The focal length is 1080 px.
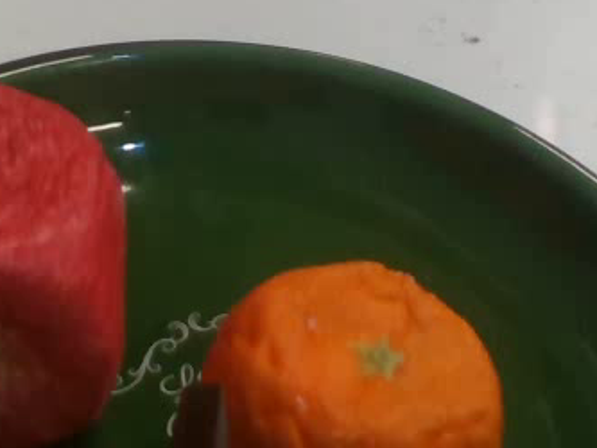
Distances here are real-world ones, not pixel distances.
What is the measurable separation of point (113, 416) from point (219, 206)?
0.074 m

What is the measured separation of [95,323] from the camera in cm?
20.7

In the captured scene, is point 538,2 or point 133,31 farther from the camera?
point 538,2

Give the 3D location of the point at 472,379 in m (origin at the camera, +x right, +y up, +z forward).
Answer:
(0.032, -0.029, 0.202)

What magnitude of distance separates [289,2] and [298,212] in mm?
121

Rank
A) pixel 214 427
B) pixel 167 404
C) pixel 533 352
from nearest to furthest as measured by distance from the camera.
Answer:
pixel 214 427
pixel 167 404
pixel 533 352

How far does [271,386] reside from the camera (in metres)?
0.192

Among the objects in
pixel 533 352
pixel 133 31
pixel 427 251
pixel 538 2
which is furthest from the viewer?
pixel 538 2

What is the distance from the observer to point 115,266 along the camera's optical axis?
0.218m

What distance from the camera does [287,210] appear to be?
0.298 meters

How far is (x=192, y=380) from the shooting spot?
0.252m

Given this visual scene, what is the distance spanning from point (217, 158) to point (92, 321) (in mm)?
104

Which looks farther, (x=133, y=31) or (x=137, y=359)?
(x=133, y=31)

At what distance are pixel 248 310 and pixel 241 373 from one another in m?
0.014

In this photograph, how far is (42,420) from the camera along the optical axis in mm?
220

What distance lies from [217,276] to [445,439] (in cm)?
10.0

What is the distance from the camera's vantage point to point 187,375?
253mm

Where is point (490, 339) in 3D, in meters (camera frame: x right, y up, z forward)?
(0.048, -0.029, 0.272)

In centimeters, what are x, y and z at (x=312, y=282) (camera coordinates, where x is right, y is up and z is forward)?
(0.3, -1.1, 21.0)

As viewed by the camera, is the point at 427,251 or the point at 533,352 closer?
the point at 533,352

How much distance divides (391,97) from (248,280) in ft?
0.222

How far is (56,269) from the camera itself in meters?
0.196

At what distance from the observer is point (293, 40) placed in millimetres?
374
